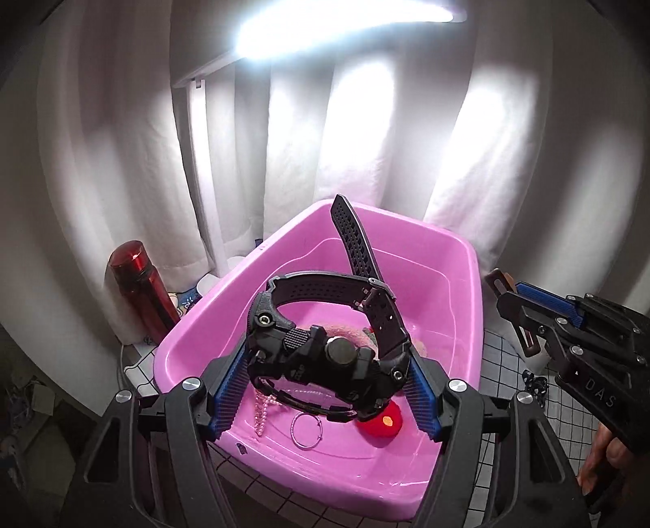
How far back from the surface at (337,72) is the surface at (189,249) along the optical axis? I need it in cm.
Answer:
13.6 centimeters
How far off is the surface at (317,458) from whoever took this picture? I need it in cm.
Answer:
25.8 centimeters
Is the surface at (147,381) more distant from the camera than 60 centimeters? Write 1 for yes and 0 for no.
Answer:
0
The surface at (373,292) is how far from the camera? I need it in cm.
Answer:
11.6 centimeters
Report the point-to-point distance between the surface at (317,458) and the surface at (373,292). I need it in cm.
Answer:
27.4 centimeters
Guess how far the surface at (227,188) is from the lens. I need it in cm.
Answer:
41.5 centimeters
